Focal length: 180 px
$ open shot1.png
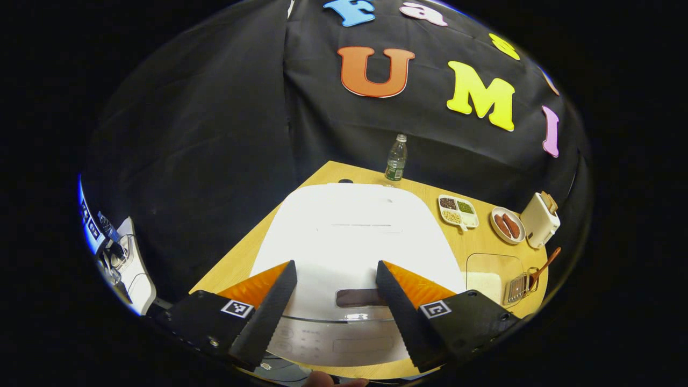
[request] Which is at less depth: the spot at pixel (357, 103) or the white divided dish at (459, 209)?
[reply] The white divided dish at (459, 209)
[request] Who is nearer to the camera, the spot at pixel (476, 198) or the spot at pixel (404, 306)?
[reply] The spot at pixel (404, 306)
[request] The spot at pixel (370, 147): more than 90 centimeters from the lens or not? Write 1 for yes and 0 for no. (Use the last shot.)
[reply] 0
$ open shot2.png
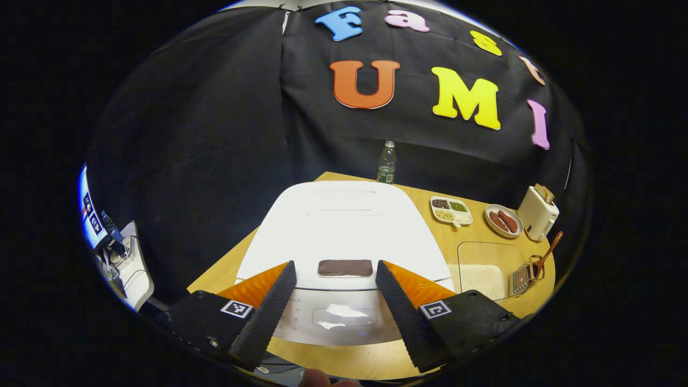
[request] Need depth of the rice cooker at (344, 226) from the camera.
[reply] 22.1 centimeters
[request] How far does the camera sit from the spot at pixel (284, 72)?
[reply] 59.2 centimeters
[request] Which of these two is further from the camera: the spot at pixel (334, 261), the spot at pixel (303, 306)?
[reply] The spot at pixel (334, 261)
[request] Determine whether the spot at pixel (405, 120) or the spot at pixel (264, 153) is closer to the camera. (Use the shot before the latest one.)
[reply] The spot at pixel (405, 120)
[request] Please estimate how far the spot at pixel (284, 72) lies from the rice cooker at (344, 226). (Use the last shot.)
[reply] 87.6 centimeters
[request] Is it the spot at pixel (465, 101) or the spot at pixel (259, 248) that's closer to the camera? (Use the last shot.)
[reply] The spot at pixel (259, 248)
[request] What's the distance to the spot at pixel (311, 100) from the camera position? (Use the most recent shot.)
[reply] 65.3 centimeters
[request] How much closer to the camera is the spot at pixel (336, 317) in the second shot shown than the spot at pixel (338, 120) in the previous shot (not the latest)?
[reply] 52.0 centimeters
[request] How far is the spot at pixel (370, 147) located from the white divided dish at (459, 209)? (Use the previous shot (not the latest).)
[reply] 43.1 centimeters
